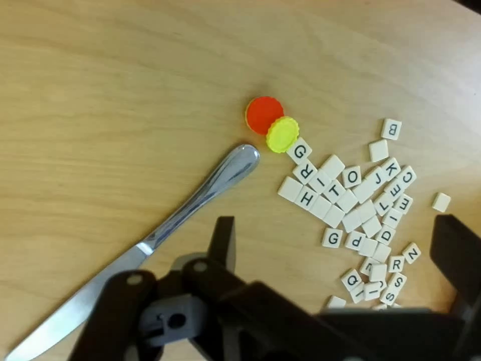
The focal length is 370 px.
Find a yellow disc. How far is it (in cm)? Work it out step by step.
Pixel: (283, 134)
Endpoints: (269, 149), (295, 120)
Size in the image = sqrt((295 - 269)^2 + (149 - 120)^2) = 39 px
Physical size: about 3.3 cm
Depth = focal length * physical size / size in the image = 370 * 3.3 / 39 = 31.3 cm
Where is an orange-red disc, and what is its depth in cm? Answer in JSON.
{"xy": [263, 114], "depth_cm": 30.1}
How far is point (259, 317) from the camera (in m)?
0.085
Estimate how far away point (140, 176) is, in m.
0.289
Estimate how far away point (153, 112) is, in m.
0.282
